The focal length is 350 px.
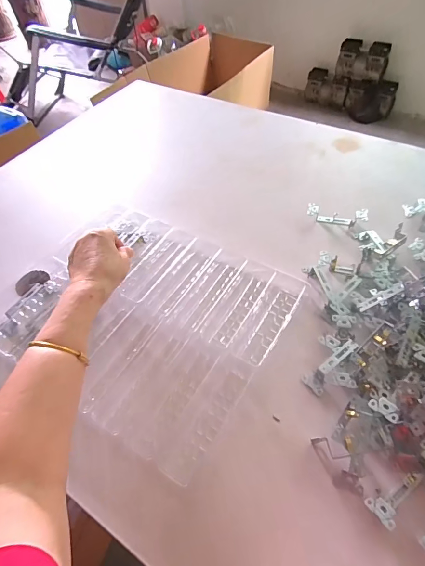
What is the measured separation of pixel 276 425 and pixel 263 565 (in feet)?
0.472

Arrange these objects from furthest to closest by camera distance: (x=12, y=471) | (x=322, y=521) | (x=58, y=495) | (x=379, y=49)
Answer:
(x=379, y=49), (x=322, y=521), (x=58, y=495), (x=12, y=471)

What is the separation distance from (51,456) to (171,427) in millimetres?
162

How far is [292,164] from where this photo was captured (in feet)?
2.739

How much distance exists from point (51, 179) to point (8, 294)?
0.340 metres

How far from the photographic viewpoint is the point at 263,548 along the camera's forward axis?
15.24 inches

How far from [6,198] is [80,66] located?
2106 mm

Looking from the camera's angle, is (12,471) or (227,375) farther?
(227,375)

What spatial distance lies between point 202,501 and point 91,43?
2.803 m

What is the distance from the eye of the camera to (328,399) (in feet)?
1.547

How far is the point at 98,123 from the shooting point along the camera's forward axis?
3.045 ft

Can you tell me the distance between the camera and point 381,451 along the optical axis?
1.366 feet

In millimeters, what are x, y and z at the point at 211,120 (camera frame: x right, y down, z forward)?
(-2, -405, 883)

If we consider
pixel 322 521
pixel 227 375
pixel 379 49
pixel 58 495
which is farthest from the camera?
pixel 379 49

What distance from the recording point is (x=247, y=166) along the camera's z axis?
85.1 cm

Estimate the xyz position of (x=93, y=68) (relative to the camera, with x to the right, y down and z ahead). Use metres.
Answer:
(-0.800, -1.445, 2.388)

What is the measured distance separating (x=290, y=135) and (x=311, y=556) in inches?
32.04

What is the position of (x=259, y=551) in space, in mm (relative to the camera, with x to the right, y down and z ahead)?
(52, 293, 386)

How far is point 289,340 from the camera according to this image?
1.703ft

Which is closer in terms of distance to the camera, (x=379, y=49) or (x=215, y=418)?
(x=215, y=418)

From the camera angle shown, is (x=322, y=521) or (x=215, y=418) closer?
(x=322, y=521)

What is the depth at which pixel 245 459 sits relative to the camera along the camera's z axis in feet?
1.427

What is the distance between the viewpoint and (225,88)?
1.936m
